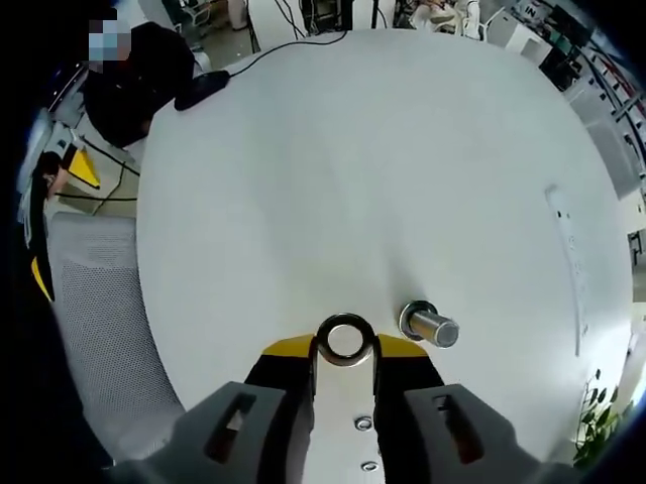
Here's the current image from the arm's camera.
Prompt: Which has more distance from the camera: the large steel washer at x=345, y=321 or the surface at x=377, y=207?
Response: the surface at x=377, y=207

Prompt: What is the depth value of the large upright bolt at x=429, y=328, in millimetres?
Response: 119 mm

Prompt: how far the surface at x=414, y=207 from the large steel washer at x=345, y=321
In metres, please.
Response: 0.126 m

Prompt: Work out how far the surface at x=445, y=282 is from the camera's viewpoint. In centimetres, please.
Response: 17.9 cm

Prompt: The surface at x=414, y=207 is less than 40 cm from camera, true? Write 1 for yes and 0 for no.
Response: 1

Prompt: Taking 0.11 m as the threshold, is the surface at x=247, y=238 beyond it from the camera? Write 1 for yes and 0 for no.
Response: 1

